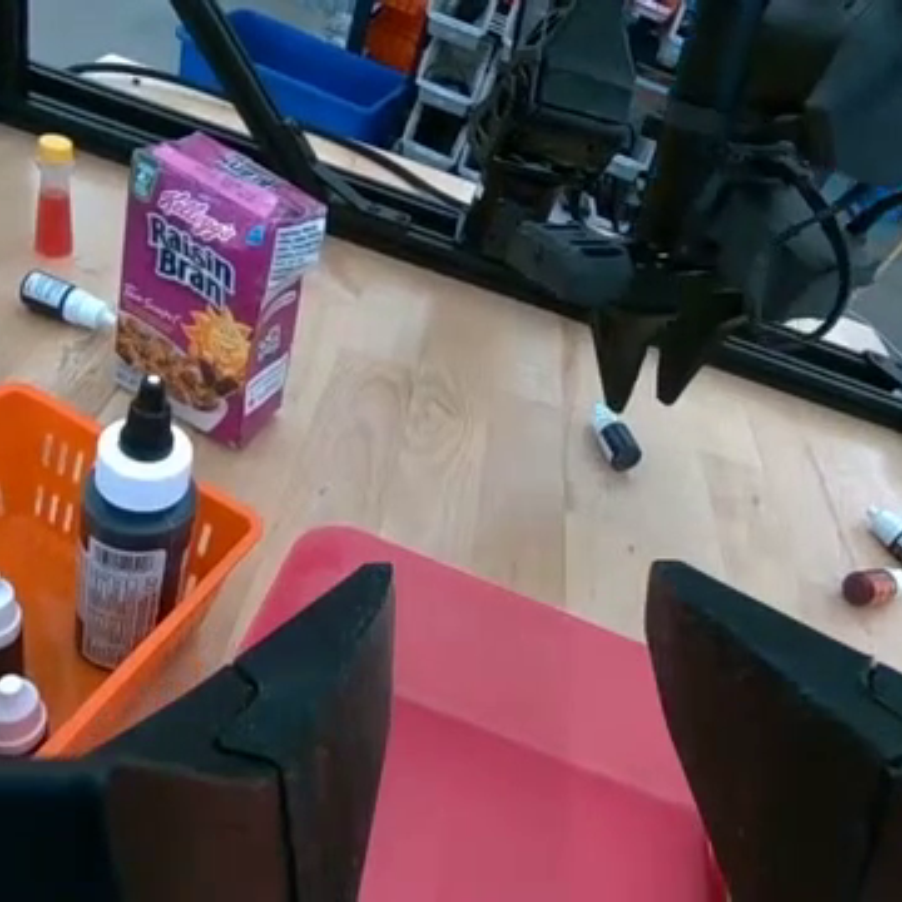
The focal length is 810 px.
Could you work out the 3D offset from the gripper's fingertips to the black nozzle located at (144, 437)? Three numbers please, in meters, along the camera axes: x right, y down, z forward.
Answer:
(-0.095, -0.023, 0.121)
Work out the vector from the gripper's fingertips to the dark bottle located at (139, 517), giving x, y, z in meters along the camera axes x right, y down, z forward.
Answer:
(-0.100, 0.000, 0.130)
